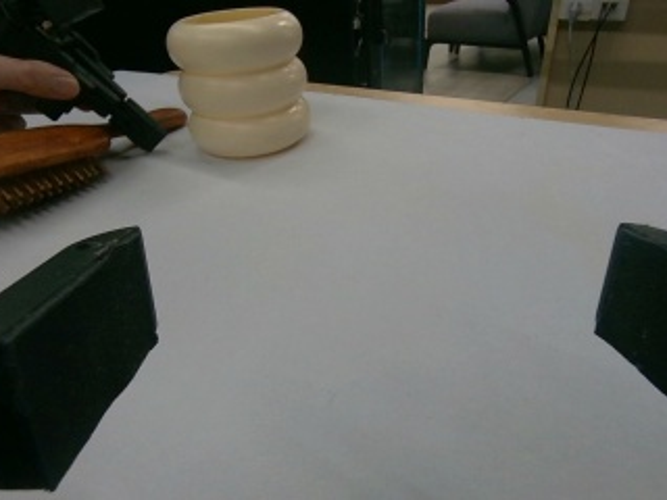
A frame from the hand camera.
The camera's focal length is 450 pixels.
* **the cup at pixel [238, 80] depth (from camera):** 330 millimetres
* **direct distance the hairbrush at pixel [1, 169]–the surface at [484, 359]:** 302 millimetres
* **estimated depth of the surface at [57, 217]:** 308 millimetres
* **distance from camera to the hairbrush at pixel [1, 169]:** 285 millimetres
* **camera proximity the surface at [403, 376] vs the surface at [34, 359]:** The surface at [34, 359]
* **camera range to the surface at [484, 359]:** 176 millimetres
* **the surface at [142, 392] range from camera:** 178 millimetres
